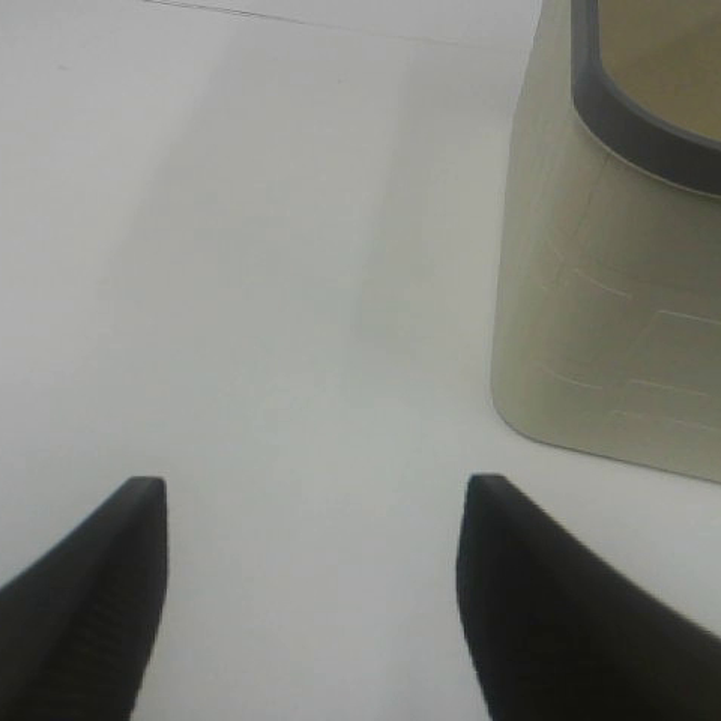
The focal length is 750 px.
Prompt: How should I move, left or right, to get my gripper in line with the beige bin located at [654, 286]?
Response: right

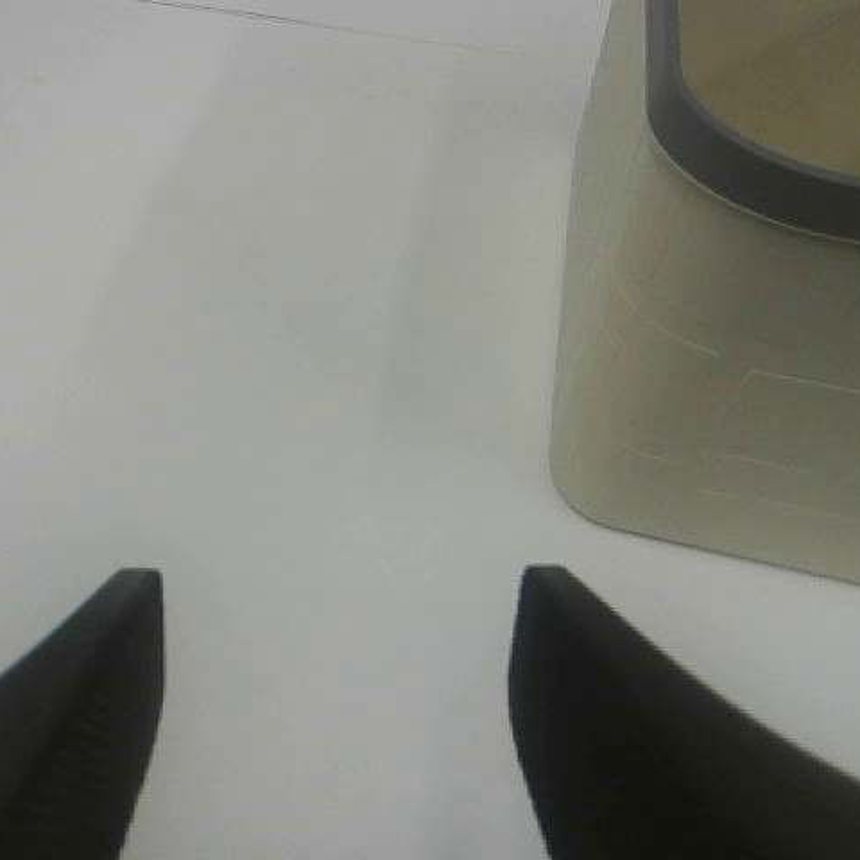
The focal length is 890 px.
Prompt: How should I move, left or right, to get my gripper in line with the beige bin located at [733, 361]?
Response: right

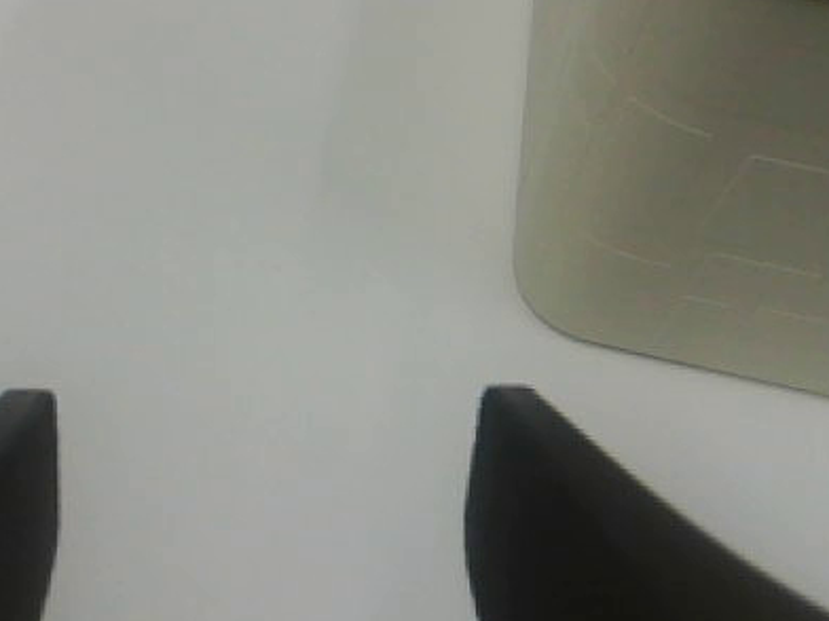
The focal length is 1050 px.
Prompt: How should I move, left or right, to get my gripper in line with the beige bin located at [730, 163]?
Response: right

